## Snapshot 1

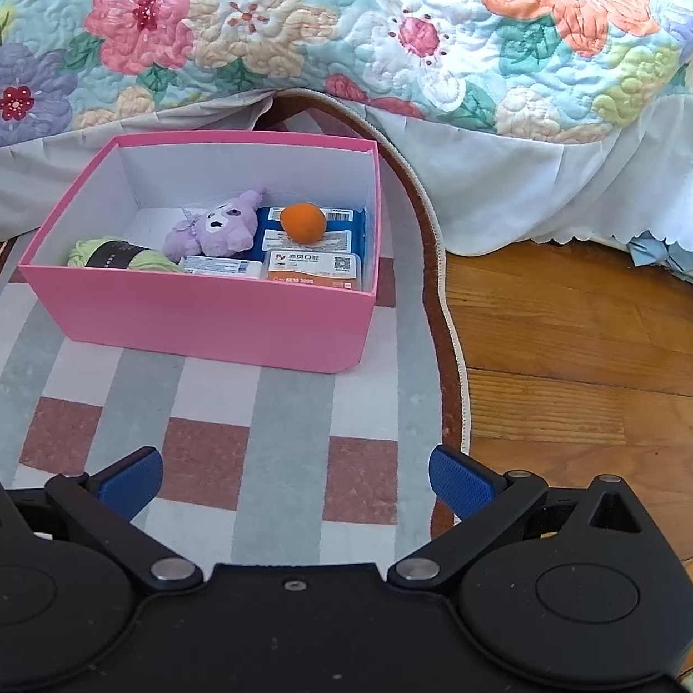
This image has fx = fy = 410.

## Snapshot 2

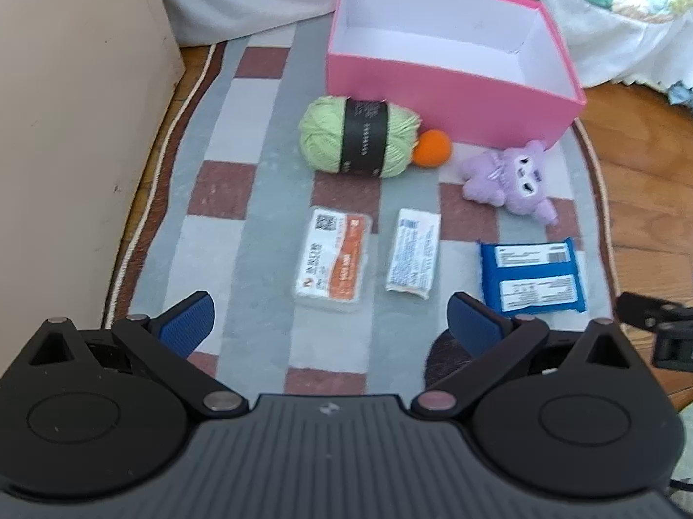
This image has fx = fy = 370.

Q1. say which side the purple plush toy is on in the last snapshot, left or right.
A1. right

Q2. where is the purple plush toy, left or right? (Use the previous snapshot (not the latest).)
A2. left

